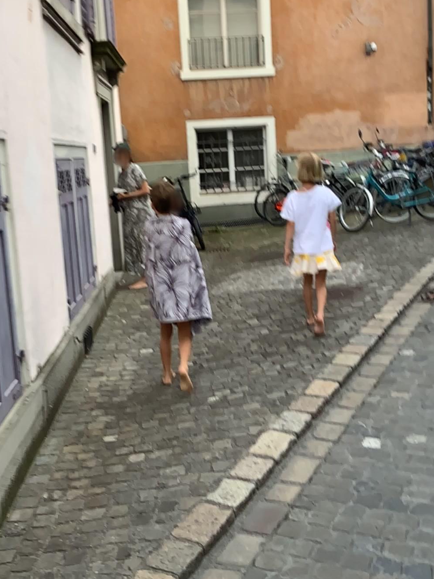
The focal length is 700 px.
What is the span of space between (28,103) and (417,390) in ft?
8.77

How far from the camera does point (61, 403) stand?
13.7ft

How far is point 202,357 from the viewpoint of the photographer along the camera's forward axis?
15.7 ft

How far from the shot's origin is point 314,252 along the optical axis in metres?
4.96

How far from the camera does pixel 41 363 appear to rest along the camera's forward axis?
12.9 ft

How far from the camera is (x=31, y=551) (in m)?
2.63

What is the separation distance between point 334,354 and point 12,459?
215cm

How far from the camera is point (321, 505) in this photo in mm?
2811

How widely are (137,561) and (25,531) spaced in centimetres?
54

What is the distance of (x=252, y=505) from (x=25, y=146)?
221cm

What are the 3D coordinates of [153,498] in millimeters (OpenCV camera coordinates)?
(-257, 848, 2915)

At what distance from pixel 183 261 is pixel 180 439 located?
106cm

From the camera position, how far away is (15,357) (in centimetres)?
343

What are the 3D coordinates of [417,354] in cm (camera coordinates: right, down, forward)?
(125, 40, 443)

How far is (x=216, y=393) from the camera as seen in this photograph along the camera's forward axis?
159 inches

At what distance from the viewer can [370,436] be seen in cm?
338

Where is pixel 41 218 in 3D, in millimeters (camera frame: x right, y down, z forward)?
(-1034, -416, 4131)
